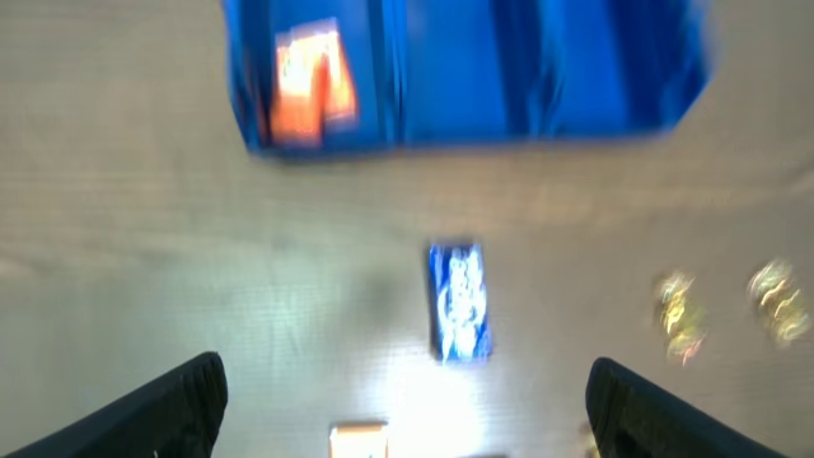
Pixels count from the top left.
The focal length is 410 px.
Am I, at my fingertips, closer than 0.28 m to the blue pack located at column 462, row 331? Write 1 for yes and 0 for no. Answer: 1
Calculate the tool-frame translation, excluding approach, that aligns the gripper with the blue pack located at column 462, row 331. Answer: right 0.032 m, then down 0.103 m
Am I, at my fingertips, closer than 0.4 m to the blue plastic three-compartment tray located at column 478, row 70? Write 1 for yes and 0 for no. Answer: 1
